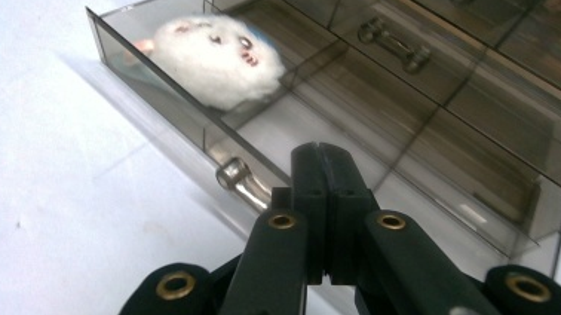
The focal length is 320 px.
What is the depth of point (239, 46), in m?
0.144
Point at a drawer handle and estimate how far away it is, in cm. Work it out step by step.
Position in the image: (371, 31)
Opposite edges: (361, 25), (424, 64)
Apparent size = √((424 − 361)² + (64 − 25)²) = 74 px
Real size ≈ 3.5 cm
Depth = focal length × real size / apparent size = 320 × 3.5 / 74 = 15.1 cm
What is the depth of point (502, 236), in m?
0.170
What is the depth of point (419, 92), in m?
0.159
